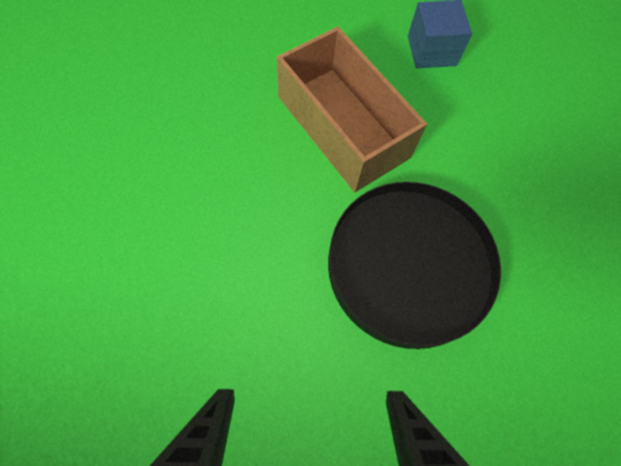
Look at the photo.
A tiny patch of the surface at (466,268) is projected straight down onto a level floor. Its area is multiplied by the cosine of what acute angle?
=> 0 deg
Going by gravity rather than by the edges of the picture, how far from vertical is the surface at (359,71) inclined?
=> 0 deg
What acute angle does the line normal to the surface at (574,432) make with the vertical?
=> 0 deg
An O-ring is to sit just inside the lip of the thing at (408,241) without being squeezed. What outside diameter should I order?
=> 12.3 cm
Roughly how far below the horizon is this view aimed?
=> 68 deg
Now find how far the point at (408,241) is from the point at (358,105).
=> 13.2 cm
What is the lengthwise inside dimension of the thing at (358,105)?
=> 10.8 cm
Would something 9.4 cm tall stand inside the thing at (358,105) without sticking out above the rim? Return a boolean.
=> False
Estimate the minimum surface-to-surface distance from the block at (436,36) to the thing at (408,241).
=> 13.0 cm
